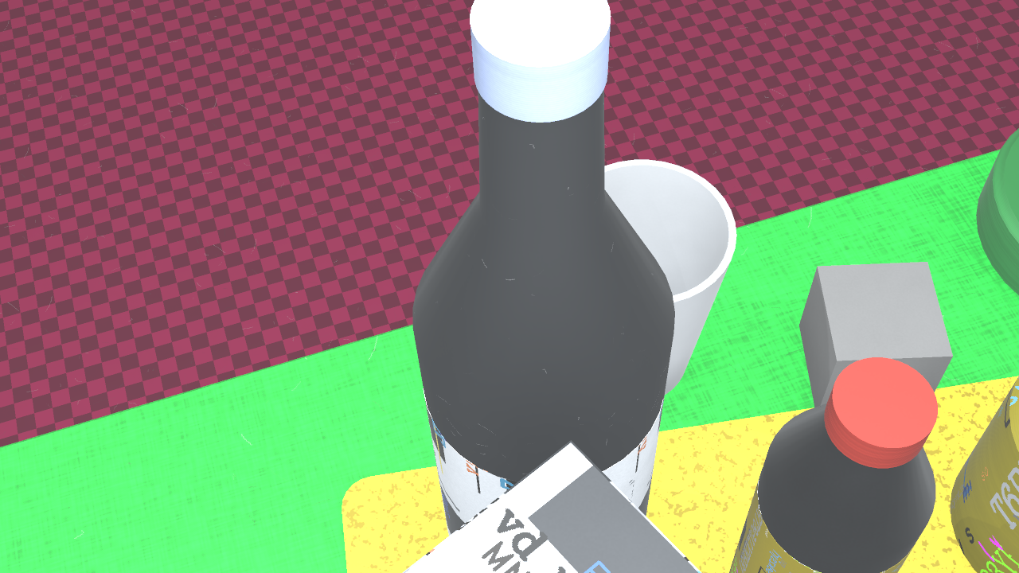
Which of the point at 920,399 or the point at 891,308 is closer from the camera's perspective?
the point at 920,399

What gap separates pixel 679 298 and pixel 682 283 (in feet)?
0.254

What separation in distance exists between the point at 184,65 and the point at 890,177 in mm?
1046

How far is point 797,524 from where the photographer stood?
0.390m

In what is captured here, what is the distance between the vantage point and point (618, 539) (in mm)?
286

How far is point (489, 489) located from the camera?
14.98 inches

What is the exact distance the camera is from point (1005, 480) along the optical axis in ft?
1.485

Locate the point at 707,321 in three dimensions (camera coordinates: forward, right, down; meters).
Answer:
(0.578, 0.092, 0.017)

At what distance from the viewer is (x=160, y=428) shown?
0.555m

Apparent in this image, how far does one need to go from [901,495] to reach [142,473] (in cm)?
32.6

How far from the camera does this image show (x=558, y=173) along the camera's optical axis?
285mm

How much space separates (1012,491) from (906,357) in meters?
0.075

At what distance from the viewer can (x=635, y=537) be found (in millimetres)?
286

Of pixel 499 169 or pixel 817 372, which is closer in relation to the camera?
pixel 499 169

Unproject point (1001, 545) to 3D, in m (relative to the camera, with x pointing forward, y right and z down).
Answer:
(0.472, 0.187, 0.099)

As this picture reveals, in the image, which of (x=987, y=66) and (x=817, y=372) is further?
(x=987, y=66)

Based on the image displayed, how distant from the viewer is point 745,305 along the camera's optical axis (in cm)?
58.3
